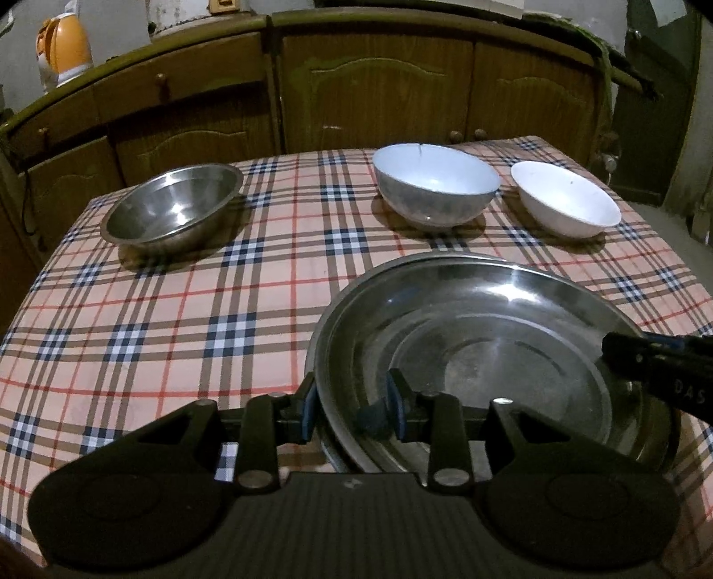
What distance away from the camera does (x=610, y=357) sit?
174mm

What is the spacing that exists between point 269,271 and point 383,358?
0.500 feet

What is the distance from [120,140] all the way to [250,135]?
0.311 m

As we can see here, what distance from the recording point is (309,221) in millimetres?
348

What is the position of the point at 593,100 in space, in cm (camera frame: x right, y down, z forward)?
(58.3, -49.8, 53.6)

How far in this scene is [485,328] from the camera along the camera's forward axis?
0.716 feet

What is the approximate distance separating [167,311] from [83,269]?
0.575 ft

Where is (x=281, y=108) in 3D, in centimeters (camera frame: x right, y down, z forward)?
(-14.4, -38.7, 56.2)

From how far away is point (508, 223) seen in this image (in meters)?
0.362

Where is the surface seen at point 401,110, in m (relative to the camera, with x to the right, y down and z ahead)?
(0.094, -0.388, 0.579)

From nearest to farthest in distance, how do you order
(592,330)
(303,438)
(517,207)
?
(303,438) → (592,330) → (517,207)

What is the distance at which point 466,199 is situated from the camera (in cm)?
26.9

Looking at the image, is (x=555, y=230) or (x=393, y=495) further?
(x=555, y=230)

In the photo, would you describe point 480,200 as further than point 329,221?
No

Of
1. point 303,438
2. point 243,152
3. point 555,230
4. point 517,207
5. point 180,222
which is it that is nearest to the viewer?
point 303,438

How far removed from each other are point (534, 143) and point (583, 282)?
0.446 meters

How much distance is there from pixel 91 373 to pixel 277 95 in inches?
22.71

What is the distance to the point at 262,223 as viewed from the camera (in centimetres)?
34.7

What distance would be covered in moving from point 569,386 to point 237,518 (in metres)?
0.216

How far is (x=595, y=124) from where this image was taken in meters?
0.583

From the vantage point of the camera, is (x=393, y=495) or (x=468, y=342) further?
(x=468, y=342)

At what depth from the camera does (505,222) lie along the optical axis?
1.187ft

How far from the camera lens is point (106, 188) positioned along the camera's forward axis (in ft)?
1.926
